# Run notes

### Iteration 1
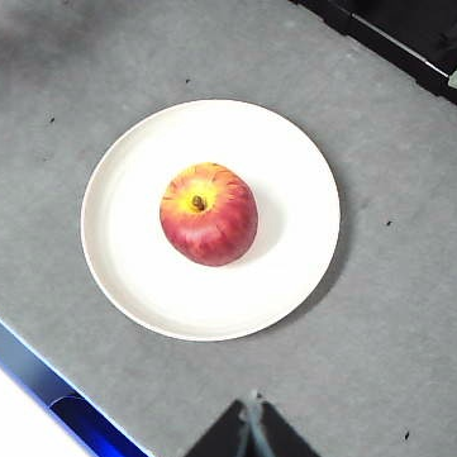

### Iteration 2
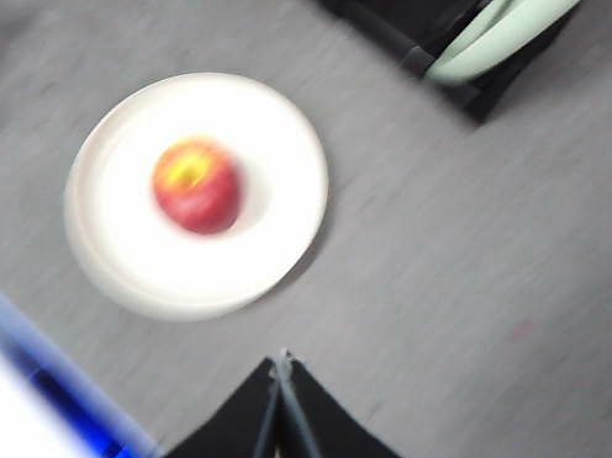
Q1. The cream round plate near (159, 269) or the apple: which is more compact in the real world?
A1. The apple.

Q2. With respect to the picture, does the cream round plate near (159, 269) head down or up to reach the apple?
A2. Up.

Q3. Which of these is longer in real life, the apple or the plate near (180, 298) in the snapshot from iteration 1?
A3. The plate.

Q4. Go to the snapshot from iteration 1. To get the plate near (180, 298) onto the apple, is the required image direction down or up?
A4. Up.

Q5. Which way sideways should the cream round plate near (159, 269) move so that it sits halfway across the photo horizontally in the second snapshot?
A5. Right.

